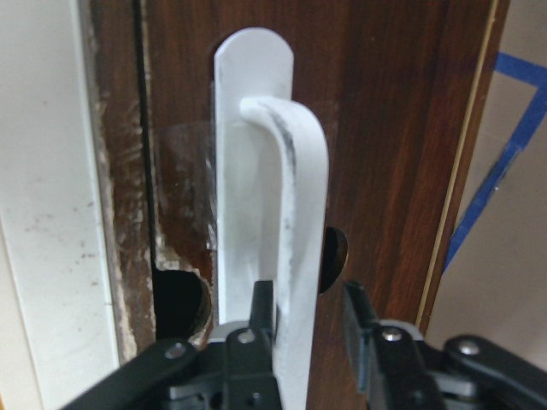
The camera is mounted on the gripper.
The camera's distance to the point at (x=534, y=358) comes out to 229 millimeters.
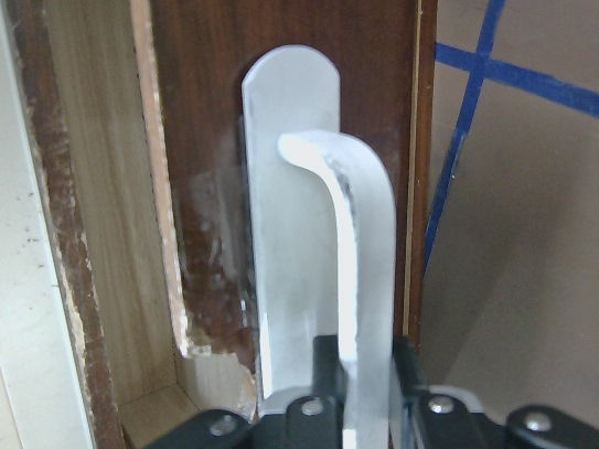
The camera's distance to the point at (x=489, y=319) comes out to 291 millimeters.
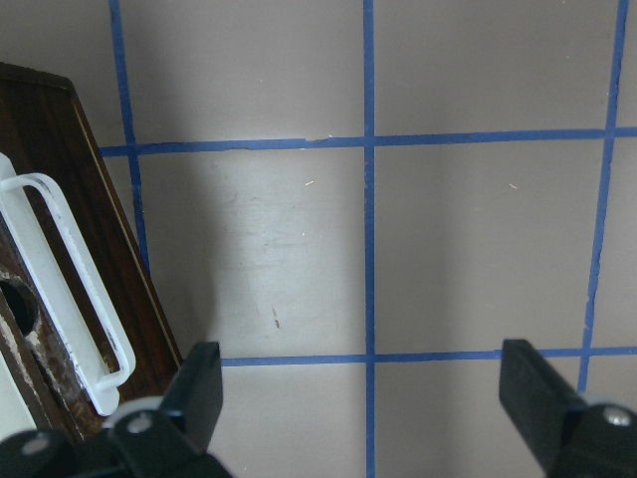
The camera's distance to the point at (x=323, y=64) comes out to 442 millimeters.
